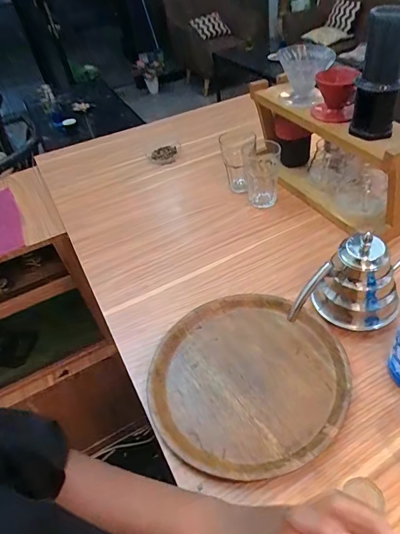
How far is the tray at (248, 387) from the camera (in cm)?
57.3
